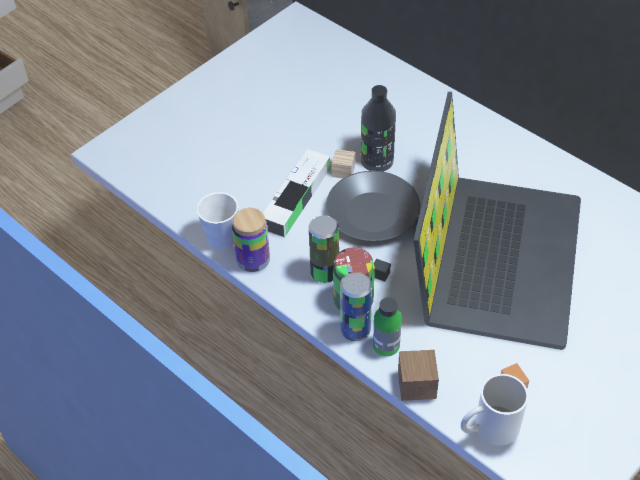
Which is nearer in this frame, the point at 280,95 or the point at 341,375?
the point at 280,95

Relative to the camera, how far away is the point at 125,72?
131.96 inches

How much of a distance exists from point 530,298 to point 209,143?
0.73 meters

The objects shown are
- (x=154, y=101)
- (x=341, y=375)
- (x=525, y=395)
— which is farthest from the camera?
(x=341, y=375)

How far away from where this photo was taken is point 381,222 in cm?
194.7

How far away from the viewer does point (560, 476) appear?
1.61 metres

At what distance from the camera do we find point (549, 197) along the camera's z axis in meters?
1.97

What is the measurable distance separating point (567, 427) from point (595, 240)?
1.343 ft

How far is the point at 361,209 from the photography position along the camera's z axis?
196.9cm

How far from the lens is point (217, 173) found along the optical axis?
6.707ft

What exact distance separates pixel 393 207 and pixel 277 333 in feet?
2.65

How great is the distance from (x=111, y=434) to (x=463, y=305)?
0.64m

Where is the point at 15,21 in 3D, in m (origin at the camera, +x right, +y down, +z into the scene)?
(-1.052, -0.755, 3.536)

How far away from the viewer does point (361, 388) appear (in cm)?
256.1

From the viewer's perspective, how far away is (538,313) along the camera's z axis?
1.79m

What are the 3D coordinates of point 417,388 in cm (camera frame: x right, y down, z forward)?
(15.9, 24.3, 167.2)

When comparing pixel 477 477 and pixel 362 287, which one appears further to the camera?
pixel 477 477
